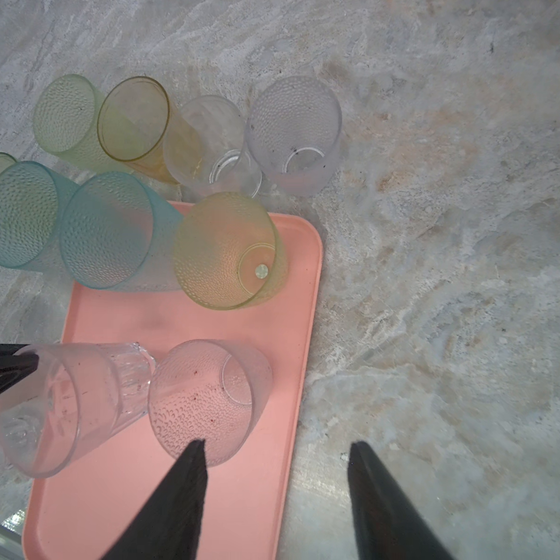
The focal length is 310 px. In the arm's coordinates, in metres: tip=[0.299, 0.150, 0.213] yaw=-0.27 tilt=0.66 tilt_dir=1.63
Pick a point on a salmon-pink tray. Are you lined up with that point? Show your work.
Salmon-pink tray: pixel (85, 504)
Where the gripper would land, going straight down: (328, 373)
Error right in the image ≈ -0.256 m
Error up in the image ≈ -0.134 m
Image right, in the arm's axes = (cos(yaw), sin(yaw)) = (cos(-0.27), sin(-0.27)) = (0.964, -0.267)
Image up, in the arm's axes = (-sin(yaw), cos(yaw)) = (0.267, 0.964)
Move = error right × image right + error up × image up = -0.256 × (0.964, -0.267) + (-0.134) × (0.267, 0.964) = (-0.283, -0.061) m
New position = tip + move = (0.299, 0.150) + (-0.283, -0.061) = (0.016, 0.089) m
Distance to move = √((-0.283)² + (-0.061)²) = 0.289 m
Lined up (within 0.02 m)? 0.289 ≥ 0.02, so no
